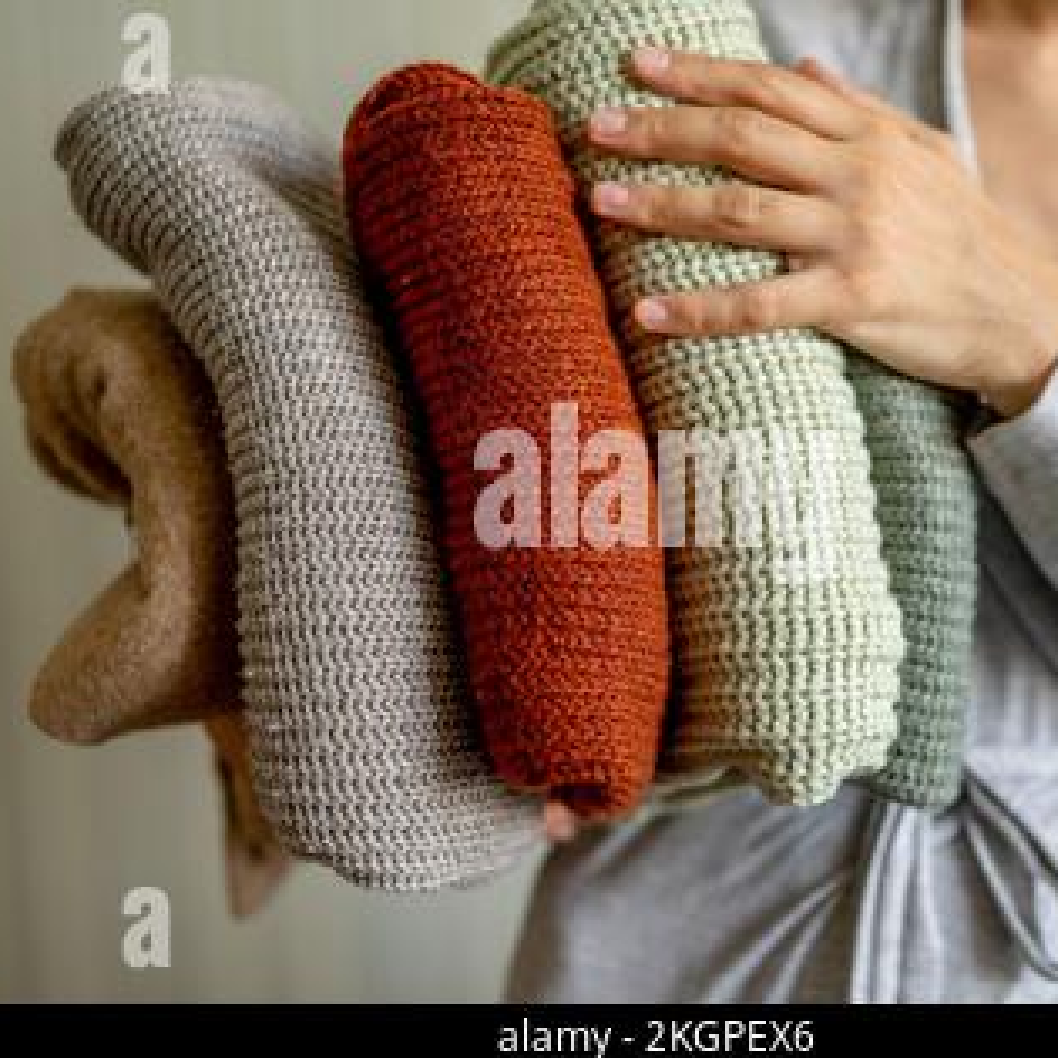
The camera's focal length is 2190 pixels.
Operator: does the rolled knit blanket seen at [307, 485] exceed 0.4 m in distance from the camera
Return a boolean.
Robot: True
